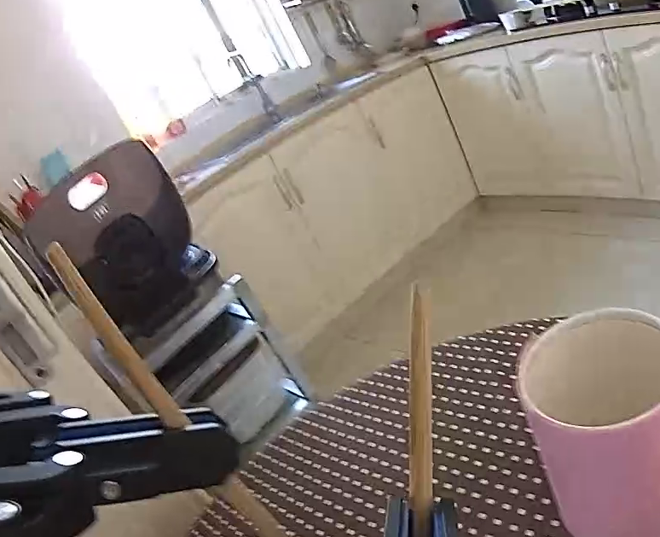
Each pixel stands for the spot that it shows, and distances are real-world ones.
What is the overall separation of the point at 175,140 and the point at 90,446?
7.233 feet

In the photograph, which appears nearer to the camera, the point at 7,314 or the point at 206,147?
the point at 7,314

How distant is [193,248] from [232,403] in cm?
32.6

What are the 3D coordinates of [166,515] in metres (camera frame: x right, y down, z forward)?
(-0.181, 0.248, 0.494)

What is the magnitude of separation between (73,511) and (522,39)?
1.966m

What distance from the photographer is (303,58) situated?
241.5cm

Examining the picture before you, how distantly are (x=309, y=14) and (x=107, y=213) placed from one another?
195.3cm

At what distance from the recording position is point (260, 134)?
1.941 meters

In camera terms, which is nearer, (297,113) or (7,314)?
(7,314)

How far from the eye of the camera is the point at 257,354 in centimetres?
106.7

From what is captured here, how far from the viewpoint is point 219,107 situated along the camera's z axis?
2.250m

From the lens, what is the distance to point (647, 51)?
136.2 centimetres

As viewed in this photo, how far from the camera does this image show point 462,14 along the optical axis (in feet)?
7.750

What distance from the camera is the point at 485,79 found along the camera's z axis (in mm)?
1930

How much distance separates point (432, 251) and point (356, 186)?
1.502 ft

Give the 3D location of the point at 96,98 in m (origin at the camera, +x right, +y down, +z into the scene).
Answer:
(-0.942, -0.717, 1.905)

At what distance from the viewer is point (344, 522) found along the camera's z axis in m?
0.339

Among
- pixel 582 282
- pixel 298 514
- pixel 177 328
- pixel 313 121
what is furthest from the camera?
pixel 313 121

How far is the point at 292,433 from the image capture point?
45.8 centimetres

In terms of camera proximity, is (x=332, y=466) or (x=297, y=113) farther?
(x=297, y=113)

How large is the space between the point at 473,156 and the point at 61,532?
229.3 centimetres

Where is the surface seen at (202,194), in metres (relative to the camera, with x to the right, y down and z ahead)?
(-0.397, -0.240, 1.608)

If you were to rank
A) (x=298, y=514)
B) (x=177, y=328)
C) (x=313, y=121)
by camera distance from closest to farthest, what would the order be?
(x=298, y=514) < (x=177, y=328) < (x=313, y=121)
